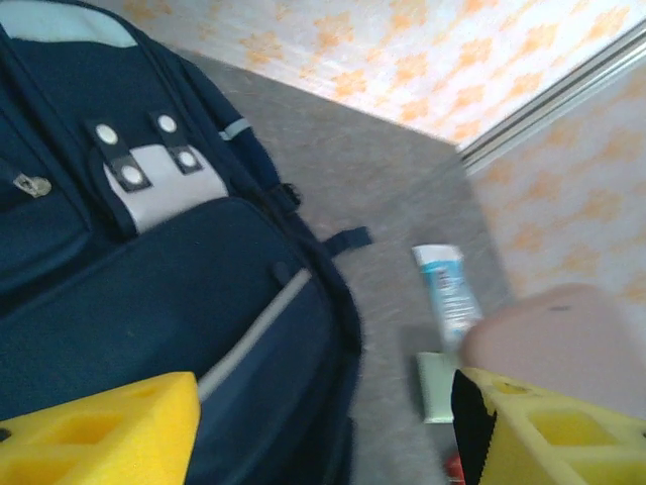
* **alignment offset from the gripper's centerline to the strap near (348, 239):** right 3.0cm / down 13.2cm
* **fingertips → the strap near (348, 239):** 38.8cm
